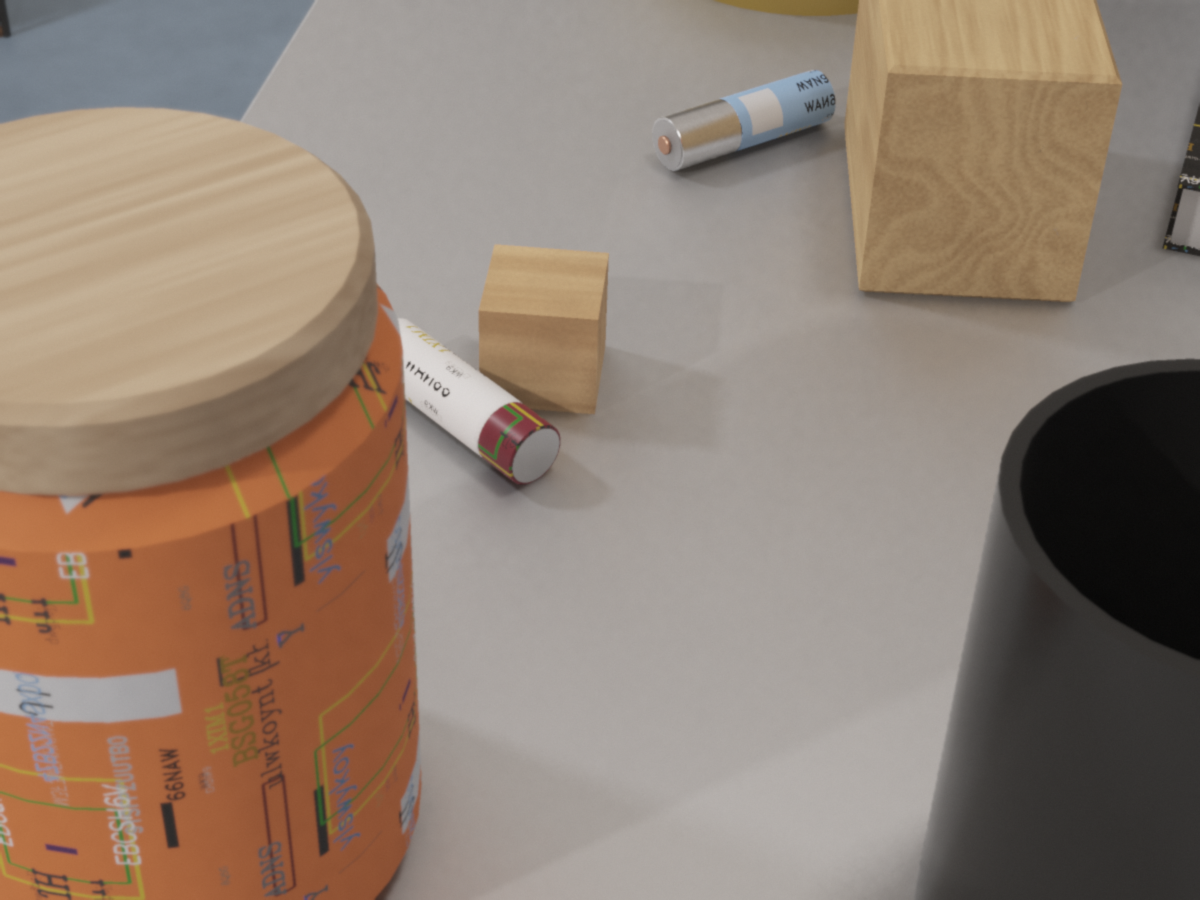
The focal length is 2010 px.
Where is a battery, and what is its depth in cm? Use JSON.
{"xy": [743, 120], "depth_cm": 52.0}
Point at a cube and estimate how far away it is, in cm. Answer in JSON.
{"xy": [545, 326], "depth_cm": 42.8}
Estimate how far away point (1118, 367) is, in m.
0.305
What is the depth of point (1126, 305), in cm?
48.0
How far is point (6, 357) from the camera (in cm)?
25.4
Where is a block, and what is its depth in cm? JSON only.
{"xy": [977, 144], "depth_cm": 45.3}
